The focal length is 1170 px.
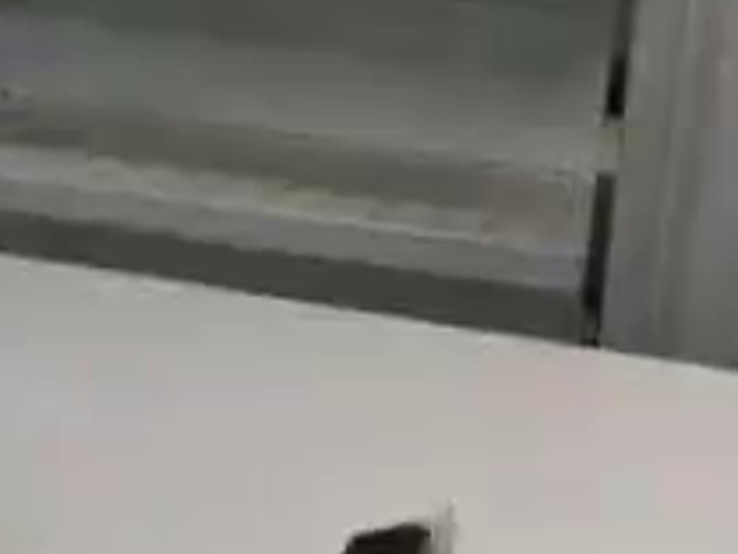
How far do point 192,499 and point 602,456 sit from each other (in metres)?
0.166

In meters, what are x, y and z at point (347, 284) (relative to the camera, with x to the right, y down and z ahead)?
(-0.020, 0.009, 1.536)

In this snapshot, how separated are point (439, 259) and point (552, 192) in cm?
25.2

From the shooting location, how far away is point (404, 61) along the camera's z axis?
1.490m

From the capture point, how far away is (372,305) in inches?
60.50

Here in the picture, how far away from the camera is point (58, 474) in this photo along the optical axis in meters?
0.473

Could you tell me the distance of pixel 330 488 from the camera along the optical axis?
462 millimetres

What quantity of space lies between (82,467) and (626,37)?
2.007 ft

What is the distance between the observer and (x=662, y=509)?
0.447 m

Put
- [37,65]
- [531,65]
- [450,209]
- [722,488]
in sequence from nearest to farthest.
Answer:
[722,488], [450,209], [531,65], [37,65]

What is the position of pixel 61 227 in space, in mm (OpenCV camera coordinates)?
(-382, -63, 1663)

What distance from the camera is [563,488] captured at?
468mm

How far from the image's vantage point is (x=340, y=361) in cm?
60.2

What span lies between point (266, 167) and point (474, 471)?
939 mm

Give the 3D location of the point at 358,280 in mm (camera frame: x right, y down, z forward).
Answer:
(-7, 5, 1524)

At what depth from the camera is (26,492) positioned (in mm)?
456

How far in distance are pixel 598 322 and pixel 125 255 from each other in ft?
2.701

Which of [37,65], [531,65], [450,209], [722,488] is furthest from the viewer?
[37,65]

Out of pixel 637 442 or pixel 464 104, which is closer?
pixel 637 442

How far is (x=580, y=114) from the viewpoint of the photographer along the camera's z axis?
1.423m

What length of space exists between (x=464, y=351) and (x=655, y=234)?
94.2 cm

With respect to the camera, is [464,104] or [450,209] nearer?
[450,209]
